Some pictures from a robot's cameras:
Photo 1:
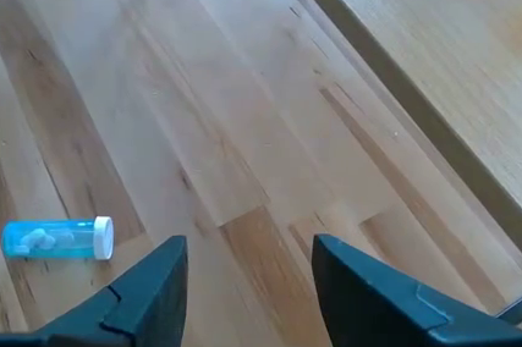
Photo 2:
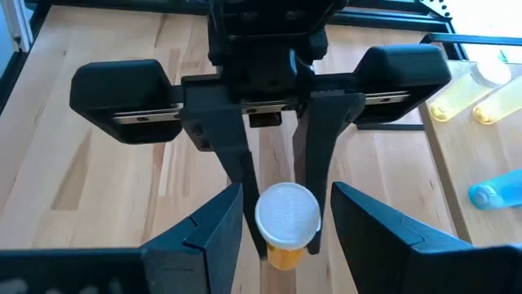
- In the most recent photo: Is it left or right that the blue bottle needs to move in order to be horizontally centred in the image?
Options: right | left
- left
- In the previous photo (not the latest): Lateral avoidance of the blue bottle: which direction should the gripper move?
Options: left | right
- right
